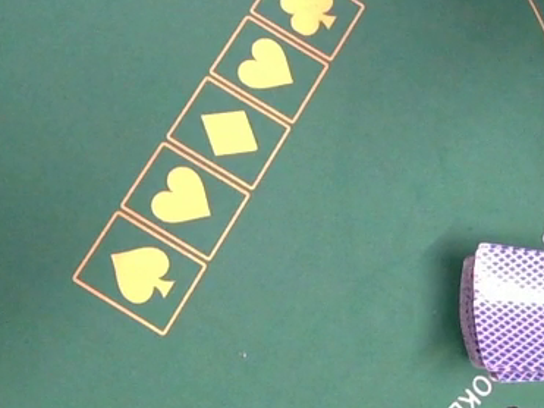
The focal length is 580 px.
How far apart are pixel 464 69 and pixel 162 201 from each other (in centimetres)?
19.6

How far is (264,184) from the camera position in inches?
12.49

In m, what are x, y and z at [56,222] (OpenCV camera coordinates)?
(-0.113, 0.009, 0.292)

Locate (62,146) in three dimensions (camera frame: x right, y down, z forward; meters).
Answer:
(-0.112, -0.031, 0.301)

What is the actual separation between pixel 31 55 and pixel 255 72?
4.90 inches

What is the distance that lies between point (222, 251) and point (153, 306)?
0.05 meters

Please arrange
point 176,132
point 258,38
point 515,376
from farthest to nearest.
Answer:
point 258,38 → point 176,132 → point 515,376

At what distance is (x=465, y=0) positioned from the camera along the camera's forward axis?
14.47 inches

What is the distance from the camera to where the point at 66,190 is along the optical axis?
11.66 inches

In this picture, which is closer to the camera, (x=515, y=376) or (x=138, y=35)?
(x=515, y=376)

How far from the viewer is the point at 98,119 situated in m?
0.31

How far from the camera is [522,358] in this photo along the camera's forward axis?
0.941 ft

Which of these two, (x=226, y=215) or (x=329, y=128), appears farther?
(x=329, y=128)

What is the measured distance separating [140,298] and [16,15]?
172 millimetres

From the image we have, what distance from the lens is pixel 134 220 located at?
0.30m

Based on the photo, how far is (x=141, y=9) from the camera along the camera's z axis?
327mm

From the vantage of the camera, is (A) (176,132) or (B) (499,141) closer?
(A) (176,132)

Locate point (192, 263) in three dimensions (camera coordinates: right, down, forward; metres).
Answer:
(-0.042, 0.031, 0.300)

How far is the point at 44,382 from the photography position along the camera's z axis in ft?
0.90

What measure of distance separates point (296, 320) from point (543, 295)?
0.416 feet

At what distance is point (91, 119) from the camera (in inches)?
12.10

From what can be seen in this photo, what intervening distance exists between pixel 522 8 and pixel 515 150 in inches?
3.68

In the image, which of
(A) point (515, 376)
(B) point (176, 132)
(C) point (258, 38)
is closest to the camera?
(A) point (515, 376)
